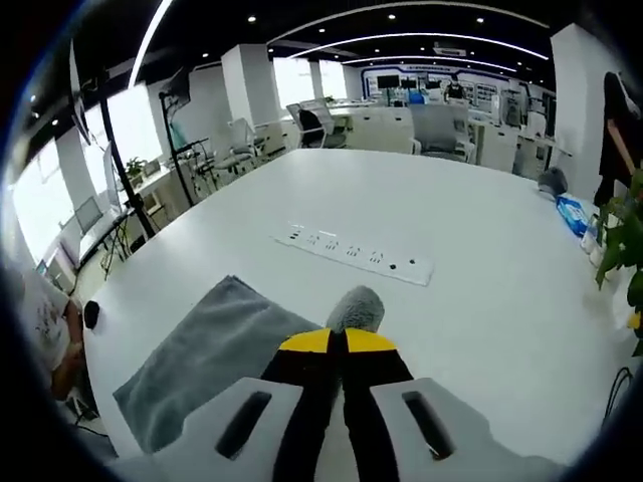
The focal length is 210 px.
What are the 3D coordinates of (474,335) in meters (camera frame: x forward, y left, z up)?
(0.198, -0.178, -0.128)

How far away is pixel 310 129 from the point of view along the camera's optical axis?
2.228 meters

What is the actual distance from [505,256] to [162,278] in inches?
27.45

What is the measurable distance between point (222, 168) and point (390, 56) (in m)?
6.088

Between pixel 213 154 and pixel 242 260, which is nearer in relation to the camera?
pixel 242 260

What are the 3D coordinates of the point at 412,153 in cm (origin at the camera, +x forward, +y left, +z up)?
(178.3, -74.6, 75.4)

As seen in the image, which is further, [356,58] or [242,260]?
[356,58]

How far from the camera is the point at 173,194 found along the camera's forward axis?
232.3 cm

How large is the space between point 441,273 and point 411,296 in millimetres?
67

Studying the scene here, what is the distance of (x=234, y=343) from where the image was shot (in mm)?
235

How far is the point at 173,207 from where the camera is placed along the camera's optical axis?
238.1 centimetres

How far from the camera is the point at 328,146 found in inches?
85.80

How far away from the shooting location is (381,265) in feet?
1.060

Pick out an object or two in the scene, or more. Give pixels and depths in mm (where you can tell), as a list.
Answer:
- table [462, 262]: 298 mm
- seated person [45, 321]
- grey towel [201, 352]: 220 mm
- white power strip [357, 253]: 352 mm

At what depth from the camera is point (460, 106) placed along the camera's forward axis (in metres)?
1.617

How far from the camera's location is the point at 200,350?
222 mm

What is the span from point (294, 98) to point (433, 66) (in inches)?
169.25

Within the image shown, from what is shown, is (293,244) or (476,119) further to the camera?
(476,119)
